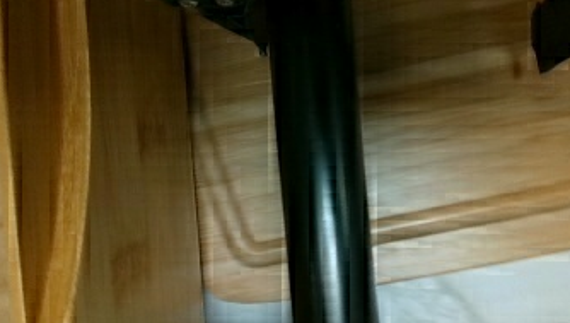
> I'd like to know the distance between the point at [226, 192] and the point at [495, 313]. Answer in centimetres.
11.5 centimetres.
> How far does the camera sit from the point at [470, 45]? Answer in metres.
0.188 metres.
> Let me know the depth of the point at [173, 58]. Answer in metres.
0.182 metres.
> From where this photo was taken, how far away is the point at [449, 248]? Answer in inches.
7.5 inches.
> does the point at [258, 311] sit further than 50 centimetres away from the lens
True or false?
False.
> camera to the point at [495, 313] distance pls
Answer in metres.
0.205 metres.
